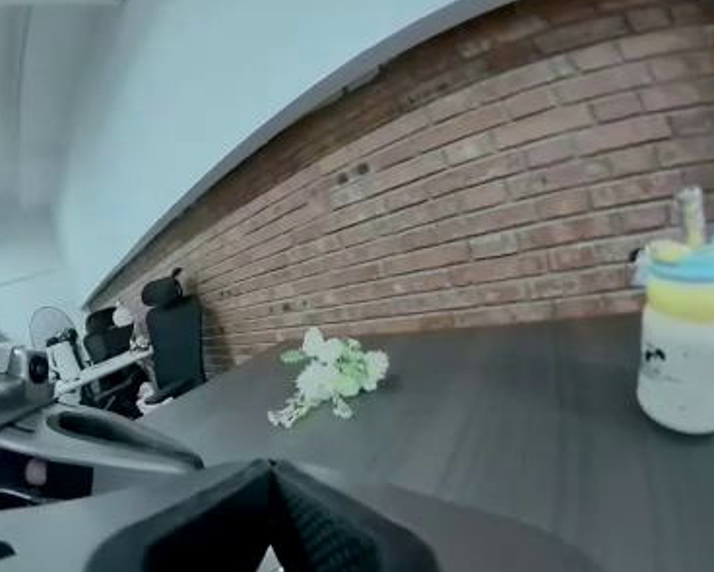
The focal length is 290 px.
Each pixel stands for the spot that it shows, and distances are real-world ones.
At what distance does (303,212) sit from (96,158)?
5.825 feet

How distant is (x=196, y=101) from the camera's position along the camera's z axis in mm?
889

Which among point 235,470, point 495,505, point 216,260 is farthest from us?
point 216,260

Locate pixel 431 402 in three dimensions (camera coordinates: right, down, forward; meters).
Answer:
(0.110, 0.159, 0.401)

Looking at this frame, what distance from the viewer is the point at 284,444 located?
36.0cm

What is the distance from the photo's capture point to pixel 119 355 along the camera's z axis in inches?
62.92

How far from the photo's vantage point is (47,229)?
2626mm

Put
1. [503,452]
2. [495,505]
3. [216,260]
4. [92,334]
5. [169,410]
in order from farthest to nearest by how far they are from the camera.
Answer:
1. [92,334]
2. [216,260]
3. [169,410]
4. [503,452]
5. [495,505]

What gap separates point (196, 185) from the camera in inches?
39.94

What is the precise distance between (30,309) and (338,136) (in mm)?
4505

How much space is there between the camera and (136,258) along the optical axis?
5.574 feet

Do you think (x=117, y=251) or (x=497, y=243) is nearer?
(x=497, y=243)

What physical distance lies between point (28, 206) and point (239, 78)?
14.409 feet

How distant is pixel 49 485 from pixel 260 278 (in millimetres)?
1102

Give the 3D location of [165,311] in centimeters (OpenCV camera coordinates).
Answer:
(-96.3, 11.3, 127.4)

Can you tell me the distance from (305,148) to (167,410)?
0.858m

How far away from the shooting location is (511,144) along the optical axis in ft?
2.143

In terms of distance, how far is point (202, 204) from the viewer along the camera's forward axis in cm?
119.3

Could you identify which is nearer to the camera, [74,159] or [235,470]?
[235,470]

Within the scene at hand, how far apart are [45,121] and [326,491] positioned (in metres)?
3.470

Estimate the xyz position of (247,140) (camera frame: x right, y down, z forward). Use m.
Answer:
(-0.322, -0.472, 0.846)

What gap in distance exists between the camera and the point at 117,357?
1.558 meters
